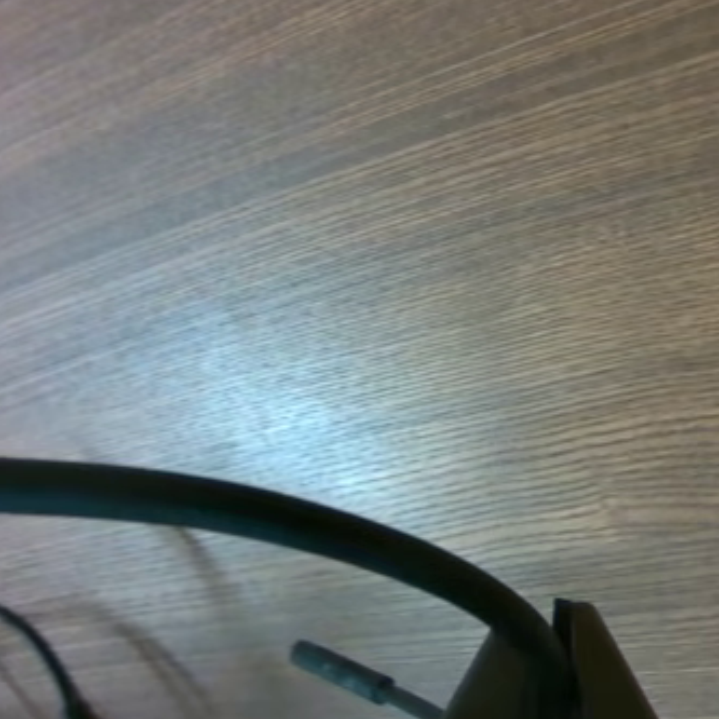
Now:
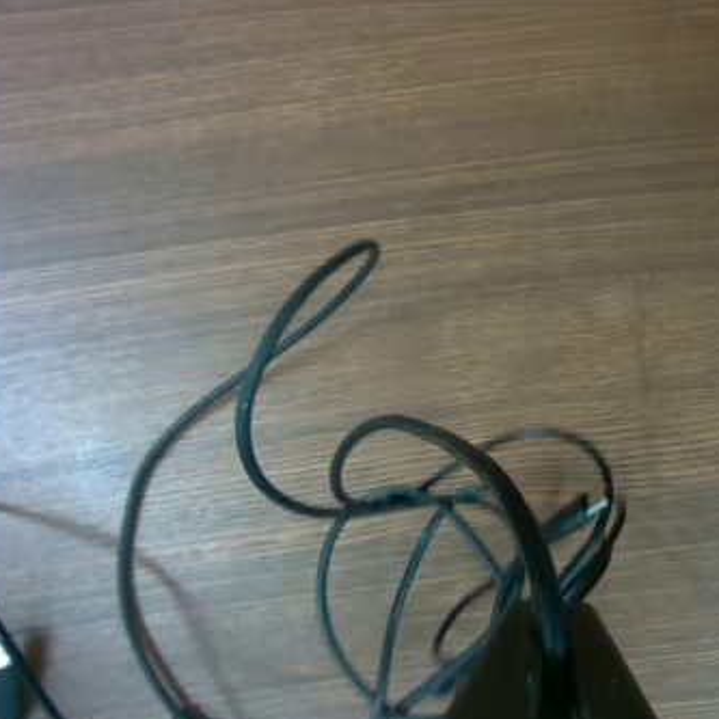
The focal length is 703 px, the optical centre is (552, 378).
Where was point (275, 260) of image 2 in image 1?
[312, 213]
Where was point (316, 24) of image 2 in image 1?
out of view
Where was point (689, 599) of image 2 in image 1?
out of view
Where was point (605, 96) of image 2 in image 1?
out of view
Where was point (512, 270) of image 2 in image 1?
[609, 180]
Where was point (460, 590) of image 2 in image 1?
hidden
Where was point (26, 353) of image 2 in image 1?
[86, 356]
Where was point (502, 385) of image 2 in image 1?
[604, 350]
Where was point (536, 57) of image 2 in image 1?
out of view
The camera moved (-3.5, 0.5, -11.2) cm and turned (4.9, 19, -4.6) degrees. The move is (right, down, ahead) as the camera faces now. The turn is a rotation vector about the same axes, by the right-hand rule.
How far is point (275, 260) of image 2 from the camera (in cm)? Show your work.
In image 1: (312, 213)
Lens distortion: small
With the camera's turn undone = (312, 213) rotated by (-4.9, -19, 4.6) degrees = (30, 218)
Disparity in x = 30 - 275 = -245 px
Pixels from centre = 30 - 552 = -522 px
Depth = (focal length · move right - pixels from centre · move ahead) / disparity = (703 · (-3.5) - (-522) · (-11.2)) / (-245) = (-2460.5 - 5846.4) / (-245) = -8306.9 / (-245) = 33.9 cm
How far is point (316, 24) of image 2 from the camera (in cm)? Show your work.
In image 1: out of view, so can't triangulate
Estimated depth ≈ 35.7 cm
